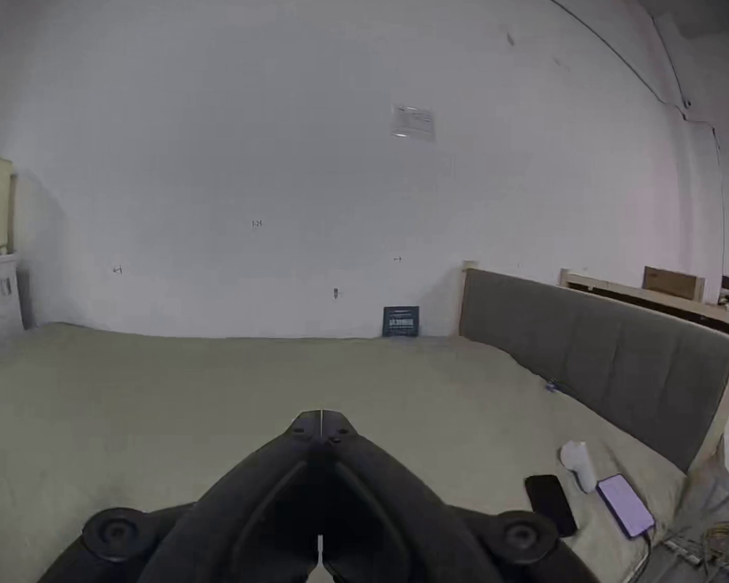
[INFO] camera range to the spot at pixel (342, 202): 118 cm
[INFO] camera depth of the spot at pixel (154, 138): 90 cm
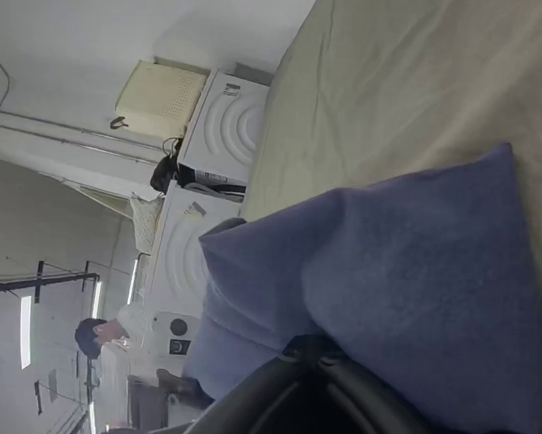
[INFO] camera range to the spot at pixel (199, 142): 126 cm
[INFO] camera depth of the spot at pixel (402, 144): 12 cm
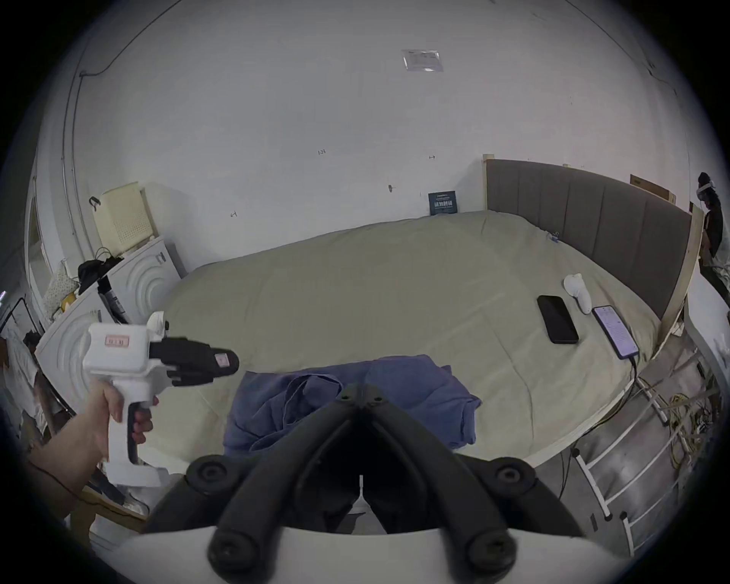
[INFO] camera range to the spot at pixel (425, 237): 85 cm
[INFO] camera depth of the spot at pixel (334, 175): 108 cm
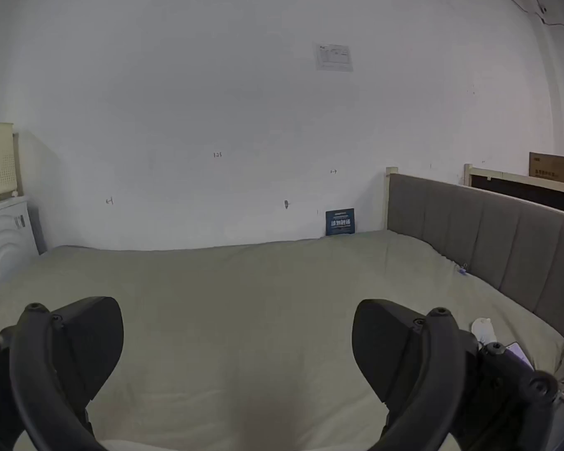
[INFO] camera range to the spot at pixel (185, 301): 70 cm
[INFO] camera depth of the spot at pixel (66, 259): 86 cm
